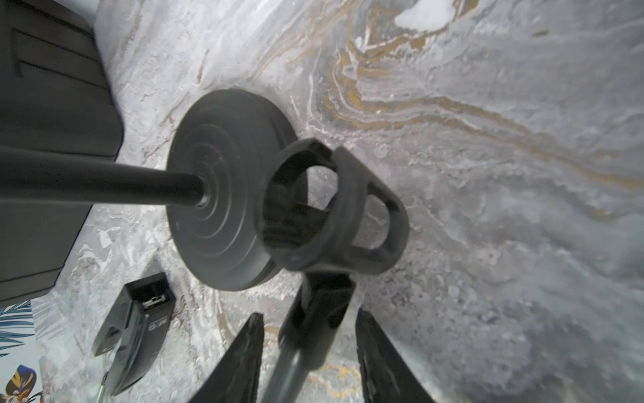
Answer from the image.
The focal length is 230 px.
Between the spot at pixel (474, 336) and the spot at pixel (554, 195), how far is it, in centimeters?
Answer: 5.2 centimeters
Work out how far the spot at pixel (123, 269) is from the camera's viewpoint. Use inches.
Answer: 9.5 inches
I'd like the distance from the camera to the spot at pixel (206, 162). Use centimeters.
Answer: 13.2 centimeters
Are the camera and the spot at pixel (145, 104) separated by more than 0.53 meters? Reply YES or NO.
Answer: NO
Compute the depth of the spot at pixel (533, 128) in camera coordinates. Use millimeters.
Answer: 73 millimeters
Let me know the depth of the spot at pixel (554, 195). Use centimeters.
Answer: 7.1 centimeters
